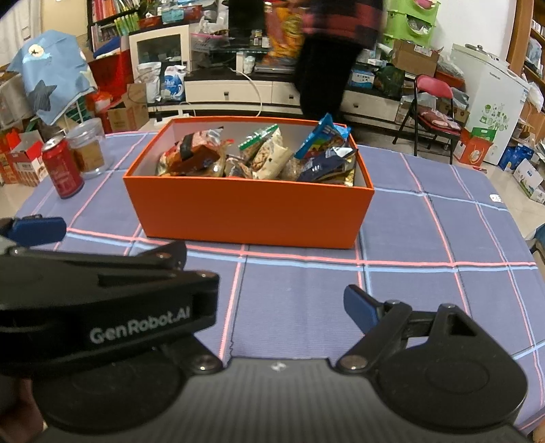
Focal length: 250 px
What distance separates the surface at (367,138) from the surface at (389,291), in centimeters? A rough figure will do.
Just about 138 centimeters.
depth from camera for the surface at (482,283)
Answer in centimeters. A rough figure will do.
I'd say 30 centimeters.
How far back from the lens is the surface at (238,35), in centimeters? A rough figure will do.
The depth is 137 centimeters.
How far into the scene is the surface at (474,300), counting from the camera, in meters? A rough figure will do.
Roughly 0.28 meters.
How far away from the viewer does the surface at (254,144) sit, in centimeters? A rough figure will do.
The surface at (254,144) sits about 34 centimeters away.
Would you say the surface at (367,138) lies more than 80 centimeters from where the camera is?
yes
